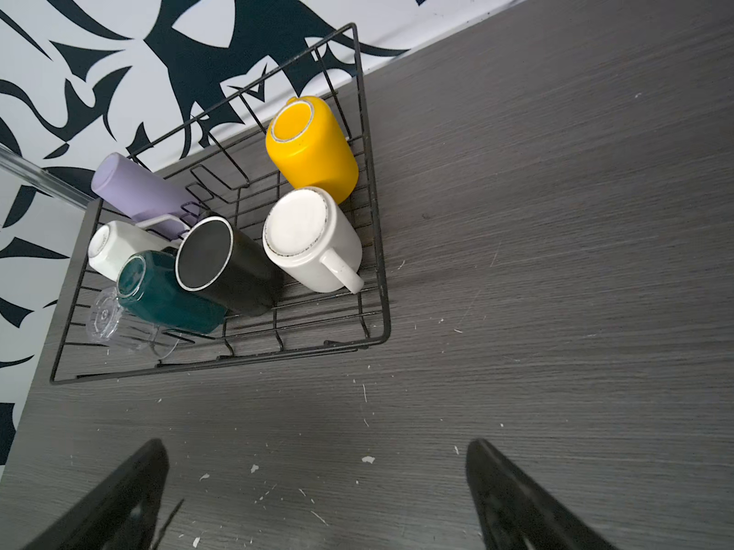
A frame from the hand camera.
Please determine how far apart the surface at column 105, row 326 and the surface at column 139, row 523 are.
approximately 37.9 centimetres
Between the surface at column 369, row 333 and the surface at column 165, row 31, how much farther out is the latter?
approximately 8.7 centimetres
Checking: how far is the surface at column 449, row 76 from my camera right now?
approximately 43.3 centimetres
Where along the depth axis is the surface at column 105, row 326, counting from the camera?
approximately 32.8 centimetres
